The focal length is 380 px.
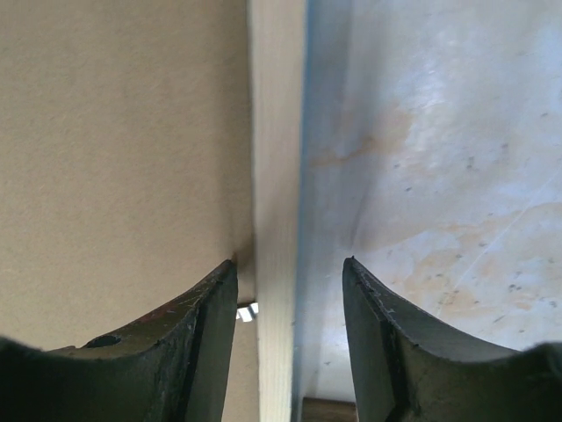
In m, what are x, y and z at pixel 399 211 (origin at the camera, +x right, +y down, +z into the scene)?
(0.045, 0.000, 0.142)

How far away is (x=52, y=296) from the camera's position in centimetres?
18.5

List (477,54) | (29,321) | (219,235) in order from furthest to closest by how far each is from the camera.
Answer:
(29,321)
(219,235)
(477,54)

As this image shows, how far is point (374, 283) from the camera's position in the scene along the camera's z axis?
11.3cm

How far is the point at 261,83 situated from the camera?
0.406 feet

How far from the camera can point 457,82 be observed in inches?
4.61

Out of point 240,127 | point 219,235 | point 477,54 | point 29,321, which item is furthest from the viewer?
point 29,321

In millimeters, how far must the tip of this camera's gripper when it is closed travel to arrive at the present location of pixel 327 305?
34

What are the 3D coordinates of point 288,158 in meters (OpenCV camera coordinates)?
(0.003, -0.018, 0.135)

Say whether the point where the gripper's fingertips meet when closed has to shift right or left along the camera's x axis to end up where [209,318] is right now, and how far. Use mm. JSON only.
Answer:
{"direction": "left", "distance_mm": 22}

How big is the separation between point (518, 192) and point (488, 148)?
2.2cm

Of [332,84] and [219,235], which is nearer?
[332,84]

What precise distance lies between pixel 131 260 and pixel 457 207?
0.448 feet

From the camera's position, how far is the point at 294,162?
0.14m

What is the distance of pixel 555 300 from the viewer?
6.05 inches

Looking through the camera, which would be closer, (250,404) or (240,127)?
(240,127)

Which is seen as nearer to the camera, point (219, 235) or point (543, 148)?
point (543, 148)

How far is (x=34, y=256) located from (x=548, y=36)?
8.39 inches

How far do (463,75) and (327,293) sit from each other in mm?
100

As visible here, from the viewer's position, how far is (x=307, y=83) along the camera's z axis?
0.405 feet

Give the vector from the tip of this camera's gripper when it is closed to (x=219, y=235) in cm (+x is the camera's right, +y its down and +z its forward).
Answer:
(-2.9, -1.2, 0.8)

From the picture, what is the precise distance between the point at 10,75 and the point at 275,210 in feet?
0.33

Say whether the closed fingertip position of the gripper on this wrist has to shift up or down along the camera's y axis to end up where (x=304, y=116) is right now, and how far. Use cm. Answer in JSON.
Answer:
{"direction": "up", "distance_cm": 5.3}

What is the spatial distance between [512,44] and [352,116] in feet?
0.17

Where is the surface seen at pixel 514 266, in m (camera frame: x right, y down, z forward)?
(0.095, 0.023, 0.148)

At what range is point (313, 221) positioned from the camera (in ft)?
0.49

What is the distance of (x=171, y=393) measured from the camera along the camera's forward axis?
7.0cm
